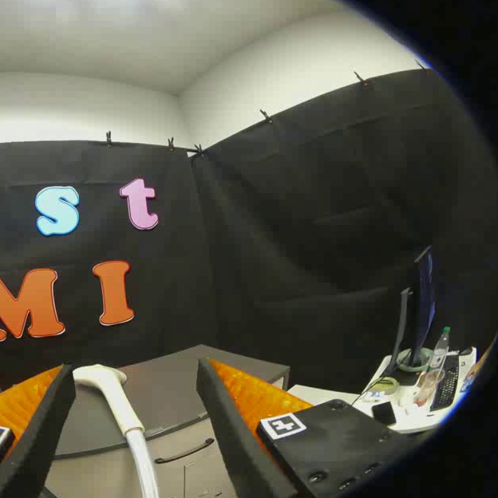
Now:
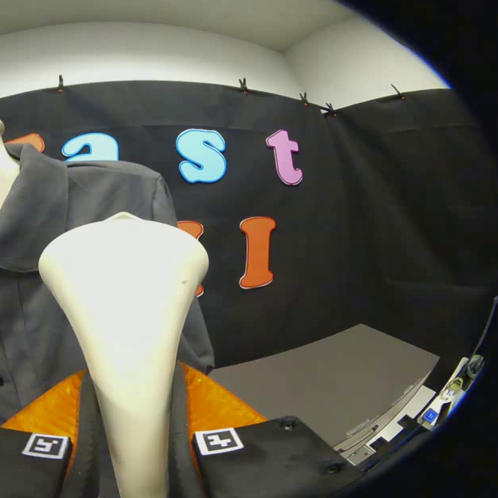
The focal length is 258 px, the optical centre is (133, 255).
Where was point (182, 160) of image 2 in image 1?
[39, 215]
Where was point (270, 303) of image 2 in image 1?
[135, 336]
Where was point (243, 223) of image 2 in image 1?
[95, 268]
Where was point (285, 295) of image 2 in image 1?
[149, 329]
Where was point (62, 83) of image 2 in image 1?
out of view
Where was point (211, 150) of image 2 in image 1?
[66, 205]
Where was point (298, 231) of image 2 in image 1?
[155, 270]
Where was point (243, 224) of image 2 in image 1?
[96, 269]
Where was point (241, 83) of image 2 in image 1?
[107, 136]
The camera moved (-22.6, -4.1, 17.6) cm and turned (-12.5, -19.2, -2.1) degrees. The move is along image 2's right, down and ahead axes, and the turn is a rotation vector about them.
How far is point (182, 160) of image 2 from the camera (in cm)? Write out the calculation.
Match in image 1: (39, 215)
Lens distortion: too large to triangulate
Depth ≈ 89.1 cm
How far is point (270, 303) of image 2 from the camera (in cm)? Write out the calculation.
Match in image 1: (135, 336)
Lens distortion: too large to triangulate
Depth ≈ 102.2 cm
